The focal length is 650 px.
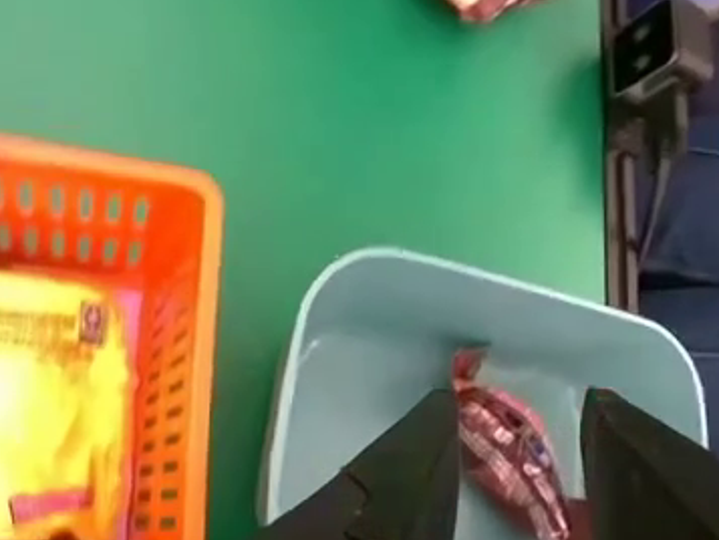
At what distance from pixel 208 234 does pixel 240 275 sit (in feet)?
0.202

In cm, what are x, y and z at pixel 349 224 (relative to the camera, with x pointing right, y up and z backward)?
(-0.3, 1.8, -26.7)

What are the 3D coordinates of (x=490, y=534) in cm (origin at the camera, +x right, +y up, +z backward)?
(5.0, -10.1, -23.8)

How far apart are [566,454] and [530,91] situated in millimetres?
181

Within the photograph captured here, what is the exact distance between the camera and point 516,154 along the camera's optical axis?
312 millimetres

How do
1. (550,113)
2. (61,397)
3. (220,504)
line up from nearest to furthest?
(61,397)
(220,504)
(550,113)

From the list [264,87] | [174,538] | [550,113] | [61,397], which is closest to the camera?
[174,538]

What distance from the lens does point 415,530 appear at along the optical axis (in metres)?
0.063

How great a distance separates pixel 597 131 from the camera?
1.108ft

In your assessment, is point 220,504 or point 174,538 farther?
point 220,504

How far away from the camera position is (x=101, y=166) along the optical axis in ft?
0.591

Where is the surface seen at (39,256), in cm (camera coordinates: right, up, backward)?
(-9.5, 0.3, -20.8)

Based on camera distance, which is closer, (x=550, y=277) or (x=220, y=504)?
(x=220, y=504)

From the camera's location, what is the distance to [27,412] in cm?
18.5

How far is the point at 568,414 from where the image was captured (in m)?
0.266

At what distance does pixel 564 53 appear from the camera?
13.65 inches

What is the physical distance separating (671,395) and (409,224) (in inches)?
4.93

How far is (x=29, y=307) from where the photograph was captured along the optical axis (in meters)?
0.196

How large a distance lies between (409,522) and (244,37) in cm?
25.0

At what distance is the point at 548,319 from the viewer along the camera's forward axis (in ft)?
0.752

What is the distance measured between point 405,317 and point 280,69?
0.388 ft

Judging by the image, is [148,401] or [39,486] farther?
[148,401]

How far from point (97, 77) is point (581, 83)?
23.5 centimetres
